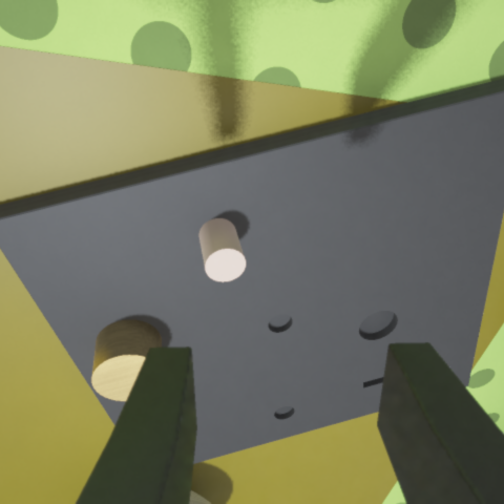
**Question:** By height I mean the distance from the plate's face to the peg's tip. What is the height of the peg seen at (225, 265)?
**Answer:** 21 millimetres

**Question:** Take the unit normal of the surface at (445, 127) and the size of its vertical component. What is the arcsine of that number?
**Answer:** 90 degrees

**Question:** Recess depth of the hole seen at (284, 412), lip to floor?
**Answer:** 4 millimetres

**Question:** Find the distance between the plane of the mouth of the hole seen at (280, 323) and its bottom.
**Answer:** 4 millimetres

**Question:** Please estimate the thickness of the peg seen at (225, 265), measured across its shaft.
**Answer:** 15 millimetres

